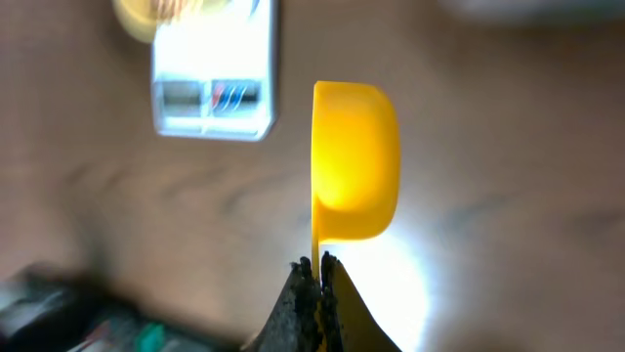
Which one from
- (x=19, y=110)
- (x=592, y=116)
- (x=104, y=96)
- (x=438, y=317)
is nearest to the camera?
(x=592, y=116)

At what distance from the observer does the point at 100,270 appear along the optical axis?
49.1 cm

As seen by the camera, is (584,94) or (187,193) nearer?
(584,94)

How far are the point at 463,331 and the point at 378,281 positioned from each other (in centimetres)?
8.3

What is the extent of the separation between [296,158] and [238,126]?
7.0 cm

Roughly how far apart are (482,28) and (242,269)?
1.099 feet

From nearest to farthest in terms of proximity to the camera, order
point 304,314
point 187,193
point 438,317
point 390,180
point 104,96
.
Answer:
point 304,314
point 390,180
point 438,317
point 187,193
point 104,96

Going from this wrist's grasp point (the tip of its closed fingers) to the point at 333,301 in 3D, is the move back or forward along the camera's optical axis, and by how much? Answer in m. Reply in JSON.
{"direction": "back", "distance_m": 0.023}

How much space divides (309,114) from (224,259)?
203 mm

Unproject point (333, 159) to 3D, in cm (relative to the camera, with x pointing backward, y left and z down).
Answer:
(-9.5, -0.7, -0.4)

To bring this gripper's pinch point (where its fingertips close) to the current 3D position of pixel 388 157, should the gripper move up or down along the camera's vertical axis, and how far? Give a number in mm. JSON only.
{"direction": "up", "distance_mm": 40}

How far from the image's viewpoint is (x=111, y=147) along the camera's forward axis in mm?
445

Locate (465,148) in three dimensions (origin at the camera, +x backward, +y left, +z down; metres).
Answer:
(-0.260, -0.128, -0.022)

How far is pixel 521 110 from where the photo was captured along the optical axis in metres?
0.24

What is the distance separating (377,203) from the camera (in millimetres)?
97

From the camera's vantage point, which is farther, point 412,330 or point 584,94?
point 412,330

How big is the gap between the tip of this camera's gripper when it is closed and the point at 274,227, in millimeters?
255

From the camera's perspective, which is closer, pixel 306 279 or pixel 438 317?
pixel 306 279

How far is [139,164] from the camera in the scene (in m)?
0.43

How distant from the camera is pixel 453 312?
0.28 metres

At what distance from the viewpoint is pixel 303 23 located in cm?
30.7

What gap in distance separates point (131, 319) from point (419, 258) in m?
0.41

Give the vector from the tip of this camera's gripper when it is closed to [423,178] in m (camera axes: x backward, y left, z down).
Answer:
(-0.182, -0.099, -0.031)

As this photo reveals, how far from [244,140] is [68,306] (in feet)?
1.31

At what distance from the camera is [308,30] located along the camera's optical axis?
0.30 meters

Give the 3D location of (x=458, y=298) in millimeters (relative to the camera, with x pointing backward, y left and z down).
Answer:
(-275, -130, 108)

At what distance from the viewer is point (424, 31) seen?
0.26 metres
